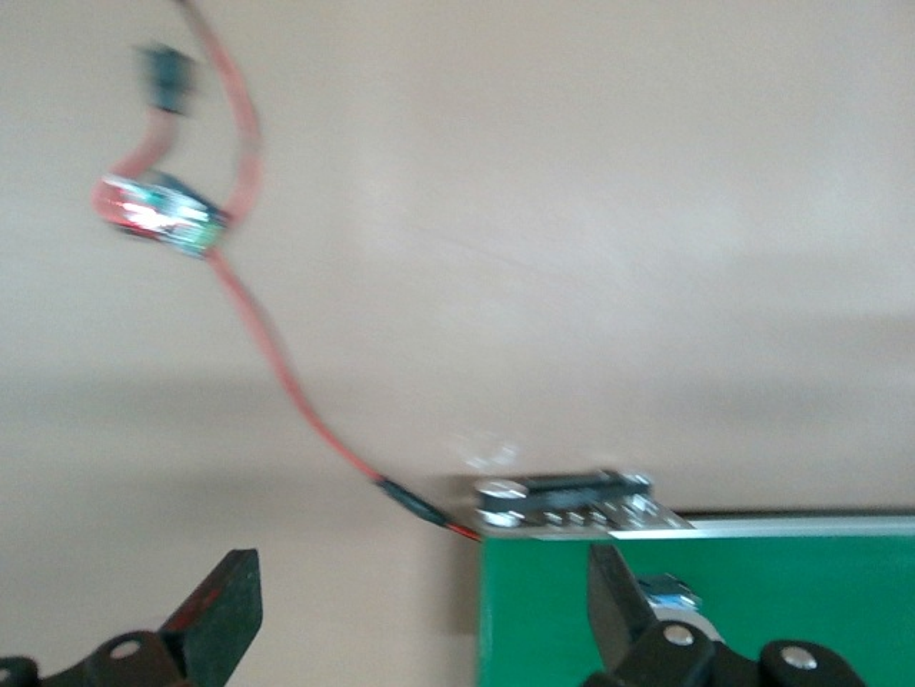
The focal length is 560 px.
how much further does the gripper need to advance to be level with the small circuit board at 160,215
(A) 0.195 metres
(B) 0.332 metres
(A)

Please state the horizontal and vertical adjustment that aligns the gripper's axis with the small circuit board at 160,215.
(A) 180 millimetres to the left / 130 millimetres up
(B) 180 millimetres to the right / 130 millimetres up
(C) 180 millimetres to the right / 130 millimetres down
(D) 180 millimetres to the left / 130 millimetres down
(A)

